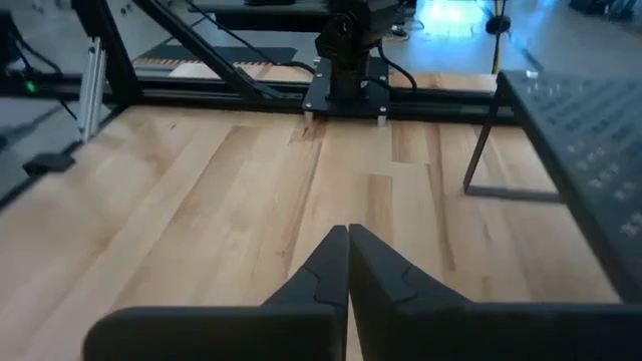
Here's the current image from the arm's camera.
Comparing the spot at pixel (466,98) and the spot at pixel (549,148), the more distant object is the spot at pixel (466,98).
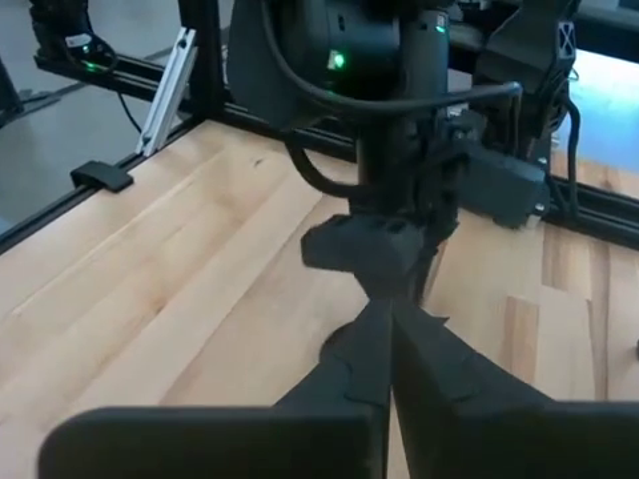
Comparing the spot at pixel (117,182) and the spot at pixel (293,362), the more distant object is the spot at pixel (117,182).
